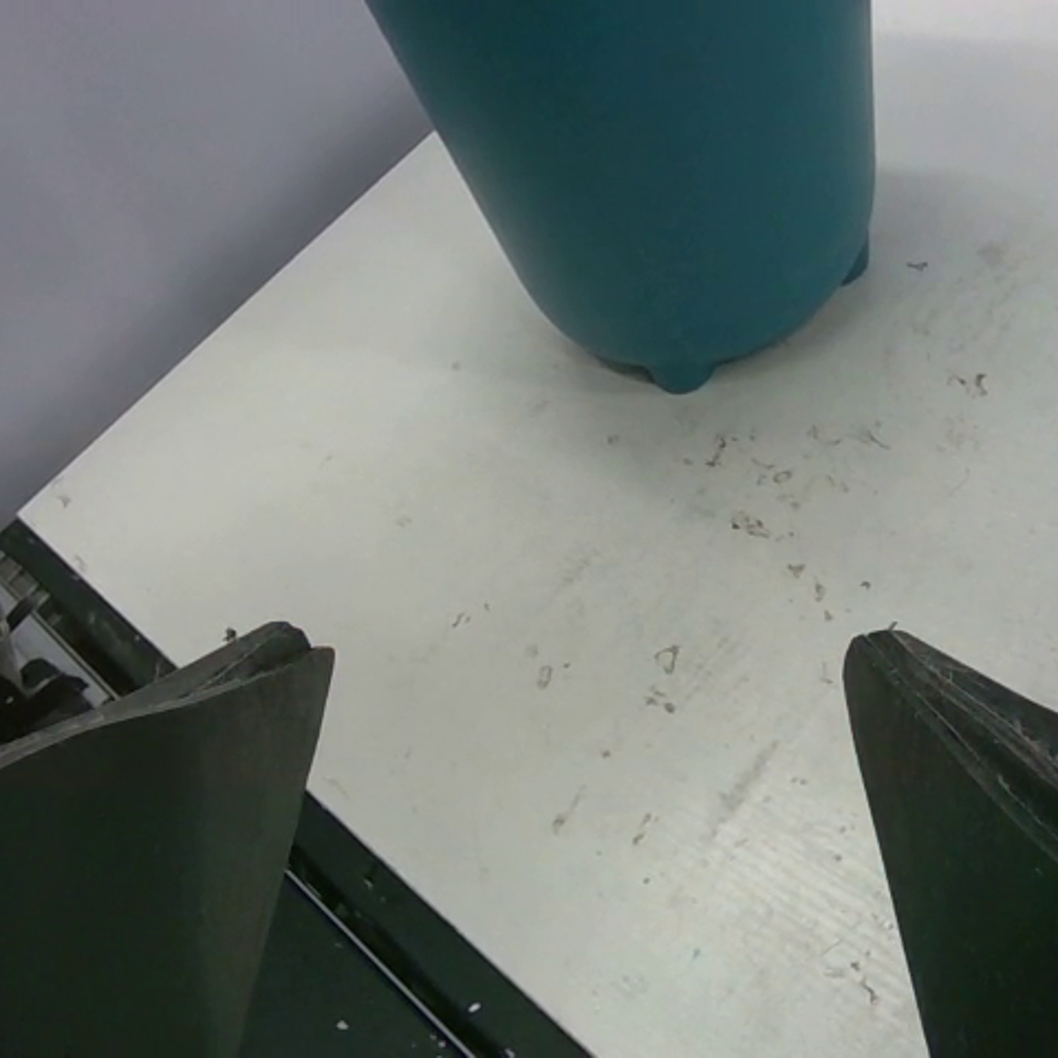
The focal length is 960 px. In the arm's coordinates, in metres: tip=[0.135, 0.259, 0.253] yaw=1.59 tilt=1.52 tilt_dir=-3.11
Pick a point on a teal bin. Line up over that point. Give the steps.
Teal bin: at (657, 122)
Spot straight below the gripper: (810, 983)
Offset right in the picture: about 0.001 m
Offset up in the picture: about 0.287 m
Picture right, in the arm's axes = (cos(yaw), sin(yaw)) = (cos(1.59), sin(1.59)) = (-0.019, 1.000)
Picture up, in the arm's axes = (-sin(yaw), cos(yaw)) = (-1.000, -0.019)
Move = offset right * picture right + offset up * picture up = 0.001 * (-0.019, 1.000) + 0.287 * (-1.000, -0.019) = (-0.287, -0.004) m
Target = tip + move = (0.135, 0.259) + (-0.287, -0.004) = (-0.152, 0.255) m
Length of the move = sqrt((-0.287)^2 + (-0.004)^2) = 0.287 m
Lined up already (within 0.02 m)? 0.287 >= 0.02, so no
